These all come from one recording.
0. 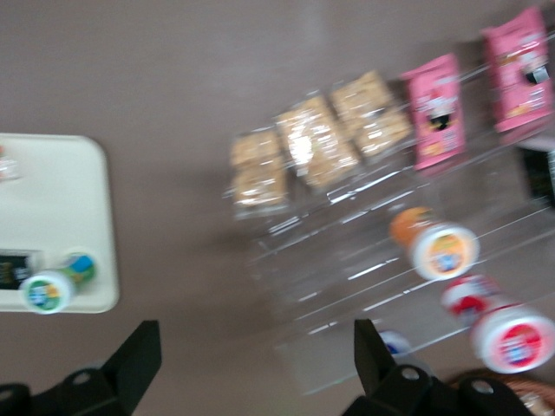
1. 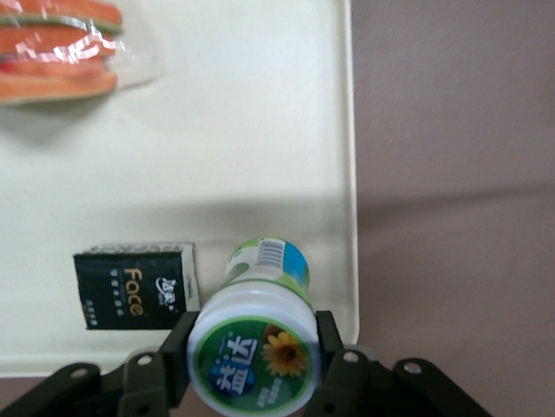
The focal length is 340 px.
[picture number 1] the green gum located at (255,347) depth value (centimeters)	12.6
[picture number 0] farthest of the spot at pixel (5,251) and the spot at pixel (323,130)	spot at pixel (5,251)
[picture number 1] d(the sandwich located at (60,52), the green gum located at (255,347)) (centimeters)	18.8
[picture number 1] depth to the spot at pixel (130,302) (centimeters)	21.4
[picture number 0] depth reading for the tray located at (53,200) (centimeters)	47.3
